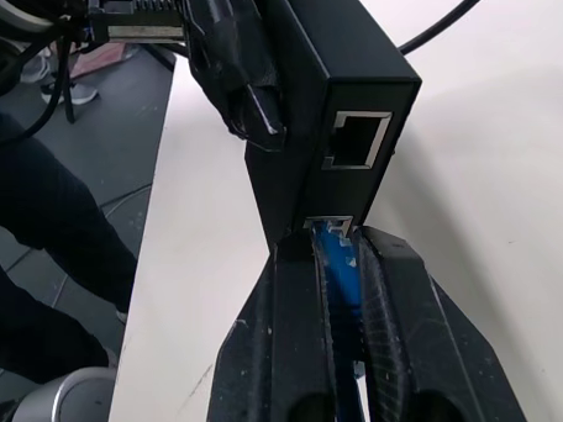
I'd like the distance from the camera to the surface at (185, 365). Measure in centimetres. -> 22.4 cm.
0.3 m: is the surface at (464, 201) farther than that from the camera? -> Nope.
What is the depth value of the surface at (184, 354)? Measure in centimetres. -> 22.9 cm.
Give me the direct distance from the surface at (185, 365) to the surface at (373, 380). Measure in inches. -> 6.7 in.
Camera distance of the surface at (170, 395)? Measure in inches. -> 8.5 in.
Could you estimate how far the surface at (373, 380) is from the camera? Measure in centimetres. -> 7.1 cm.
